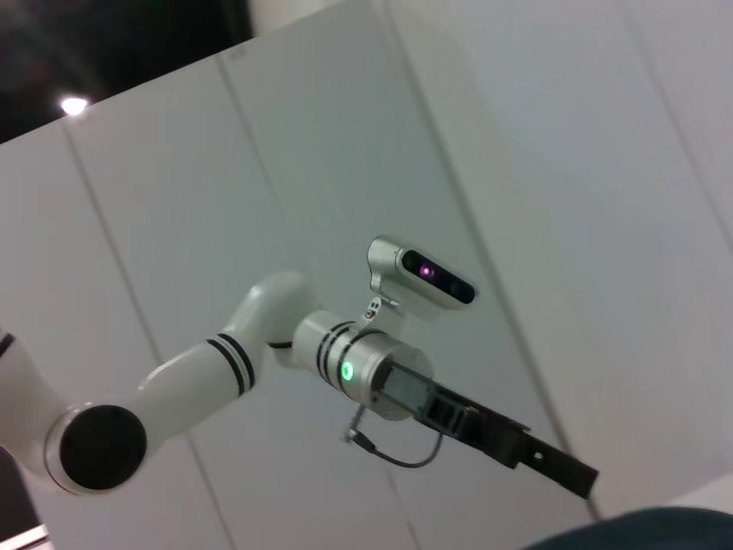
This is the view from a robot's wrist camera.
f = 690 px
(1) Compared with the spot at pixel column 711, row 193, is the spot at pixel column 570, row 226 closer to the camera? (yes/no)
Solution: No
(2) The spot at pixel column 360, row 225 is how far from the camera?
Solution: Around 149cm
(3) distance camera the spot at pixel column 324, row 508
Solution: Around 144cm
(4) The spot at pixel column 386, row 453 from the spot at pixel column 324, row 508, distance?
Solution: Around 17cm
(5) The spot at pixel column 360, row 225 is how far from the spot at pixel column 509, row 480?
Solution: Around 62cm
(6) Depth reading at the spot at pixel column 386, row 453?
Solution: Around 145cm
